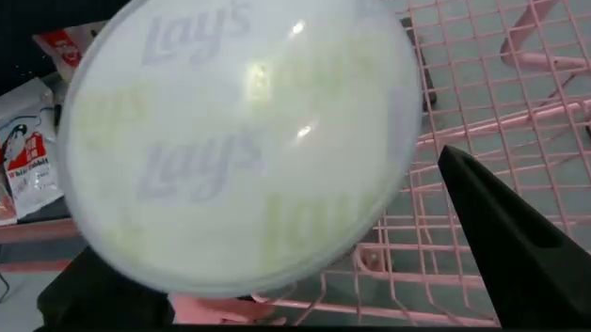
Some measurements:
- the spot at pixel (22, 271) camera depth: 1139 millimetres
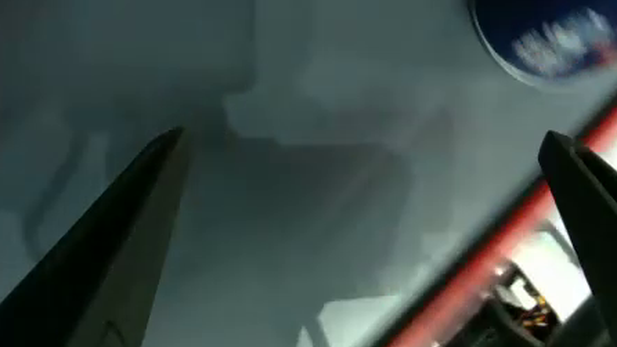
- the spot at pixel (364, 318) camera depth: 166 millimetres
